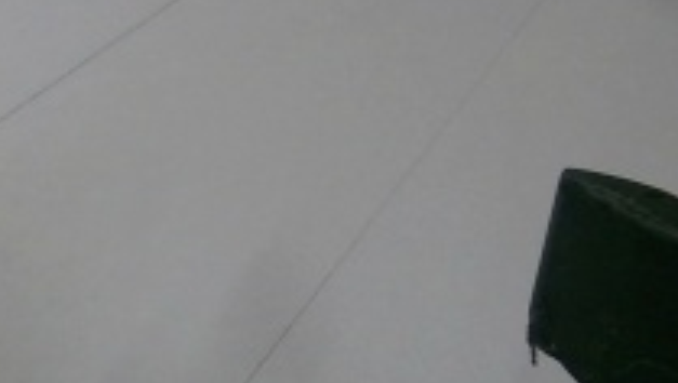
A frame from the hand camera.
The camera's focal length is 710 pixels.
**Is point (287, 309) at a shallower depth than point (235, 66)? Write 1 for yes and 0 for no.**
1

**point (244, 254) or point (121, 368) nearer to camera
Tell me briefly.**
Of point (121, 368) and point (244, 254), the one nearer the lens is point (121, 368).

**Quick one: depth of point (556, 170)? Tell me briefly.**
From the viewpoint of this photo, point (556, 170) is 217 millimeters away.

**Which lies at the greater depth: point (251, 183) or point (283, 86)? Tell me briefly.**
Depth comparison of point (251, 183) and point (283, 86): the farther is point (283, 86).

